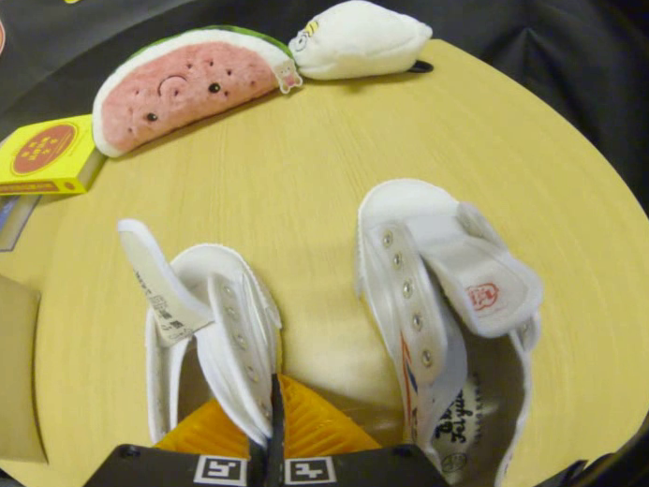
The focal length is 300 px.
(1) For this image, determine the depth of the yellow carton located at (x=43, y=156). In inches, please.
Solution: Roughly 11.9in.
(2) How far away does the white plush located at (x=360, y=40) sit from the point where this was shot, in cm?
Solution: Looks like 28.3cm.
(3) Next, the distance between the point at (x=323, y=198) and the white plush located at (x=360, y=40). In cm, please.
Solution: Just about 24.3cm.
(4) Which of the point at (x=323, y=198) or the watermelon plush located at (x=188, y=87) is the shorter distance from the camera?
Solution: Going with the point at (x=323, y=198).
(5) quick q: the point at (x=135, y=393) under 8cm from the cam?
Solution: Nope
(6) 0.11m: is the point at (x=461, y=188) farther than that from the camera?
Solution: Yep
